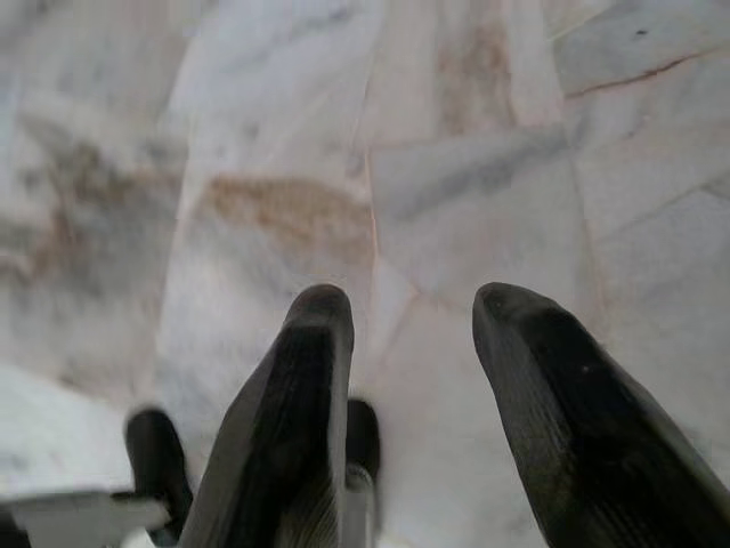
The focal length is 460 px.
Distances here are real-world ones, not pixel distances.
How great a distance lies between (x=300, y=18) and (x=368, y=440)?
0.71m

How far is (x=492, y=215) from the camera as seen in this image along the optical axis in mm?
716

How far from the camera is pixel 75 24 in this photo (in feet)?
2.87

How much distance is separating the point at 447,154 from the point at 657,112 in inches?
13.98

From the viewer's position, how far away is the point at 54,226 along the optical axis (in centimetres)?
75.9

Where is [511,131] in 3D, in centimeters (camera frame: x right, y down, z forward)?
(24.1, -22.8, 74.2)

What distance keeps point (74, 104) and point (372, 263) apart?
62.4 cm

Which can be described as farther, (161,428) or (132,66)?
(132,66)

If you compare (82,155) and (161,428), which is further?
(82,155)

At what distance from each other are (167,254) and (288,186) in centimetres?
22.0

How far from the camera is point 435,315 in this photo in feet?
2.26

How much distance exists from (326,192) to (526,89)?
372 millimetres

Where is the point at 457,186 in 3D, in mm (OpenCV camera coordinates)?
(150, -136, 727)

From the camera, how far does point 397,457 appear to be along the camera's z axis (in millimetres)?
654

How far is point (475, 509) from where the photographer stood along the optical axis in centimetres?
63.5

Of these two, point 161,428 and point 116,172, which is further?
point 116,172

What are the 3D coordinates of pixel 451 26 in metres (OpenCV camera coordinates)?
(0.151, -0.422, 0.783)

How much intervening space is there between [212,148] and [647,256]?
2.334 feet

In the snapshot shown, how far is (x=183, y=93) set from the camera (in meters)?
0.80

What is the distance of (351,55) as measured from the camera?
784 mm

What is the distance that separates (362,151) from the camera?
0.75 metres
